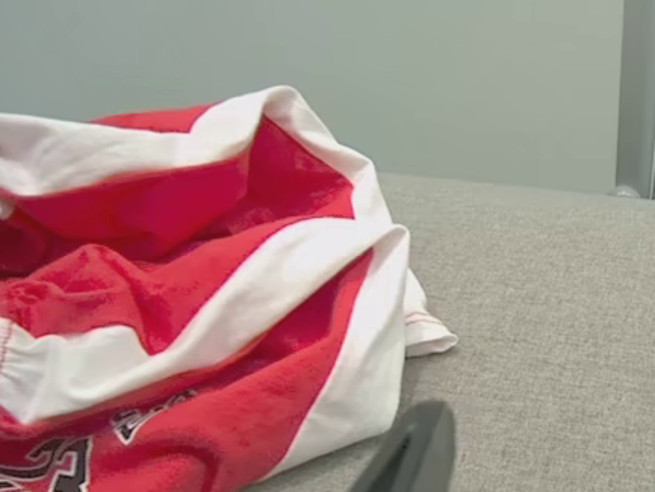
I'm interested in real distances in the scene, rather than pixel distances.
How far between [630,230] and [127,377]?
9.61 inches

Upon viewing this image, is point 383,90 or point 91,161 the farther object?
point 383,90

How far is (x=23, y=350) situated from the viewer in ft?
0.764

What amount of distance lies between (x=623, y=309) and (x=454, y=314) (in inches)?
2.71

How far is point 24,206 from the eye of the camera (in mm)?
288

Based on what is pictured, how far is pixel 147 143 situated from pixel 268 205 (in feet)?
0.162

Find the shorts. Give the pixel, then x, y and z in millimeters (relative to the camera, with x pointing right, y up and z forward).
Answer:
(91, 320), at (-66, -23, 249)

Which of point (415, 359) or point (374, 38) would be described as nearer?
point (415, 359)

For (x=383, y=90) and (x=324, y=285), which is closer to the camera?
(x=324, y=285)

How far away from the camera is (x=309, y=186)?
0.325 meters

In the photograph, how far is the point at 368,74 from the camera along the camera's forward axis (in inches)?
31.00

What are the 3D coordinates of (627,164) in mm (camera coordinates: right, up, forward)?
(285, 85, 703)

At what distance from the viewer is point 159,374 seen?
232mm

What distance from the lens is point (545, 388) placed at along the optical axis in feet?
0.813

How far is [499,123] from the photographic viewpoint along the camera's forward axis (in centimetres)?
74.4

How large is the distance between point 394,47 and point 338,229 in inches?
21.45

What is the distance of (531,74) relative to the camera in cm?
71.1

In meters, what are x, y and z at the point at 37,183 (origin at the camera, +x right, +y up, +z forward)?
(-0.090, 0.018, 0.287)
